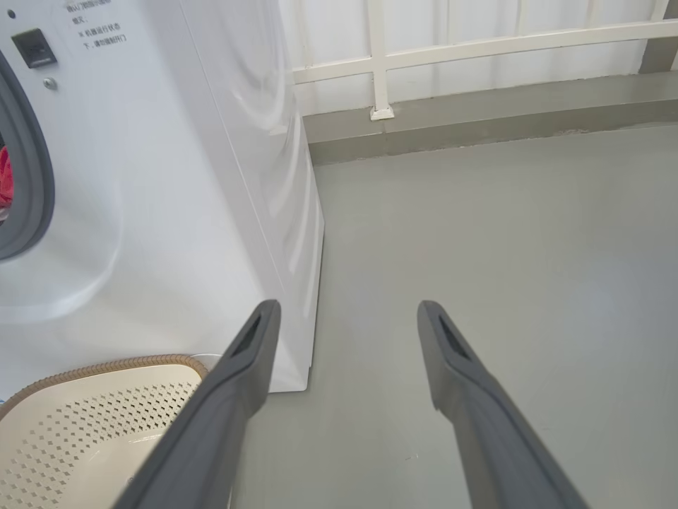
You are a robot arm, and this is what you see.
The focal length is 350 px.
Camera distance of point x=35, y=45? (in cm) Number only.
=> 23.7
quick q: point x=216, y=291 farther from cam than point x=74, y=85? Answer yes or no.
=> Yes.
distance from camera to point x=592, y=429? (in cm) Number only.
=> 42.0
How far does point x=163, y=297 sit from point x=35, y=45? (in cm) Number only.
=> 23.0
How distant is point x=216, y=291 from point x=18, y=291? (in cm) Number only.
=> 24.8
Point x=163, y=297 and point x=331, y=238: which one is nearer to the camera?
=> point x=163, y=297
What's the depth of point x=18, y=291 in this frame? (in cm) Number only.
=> 38.9
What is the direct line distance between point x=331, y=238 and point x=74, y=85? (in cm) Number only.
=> 59.5
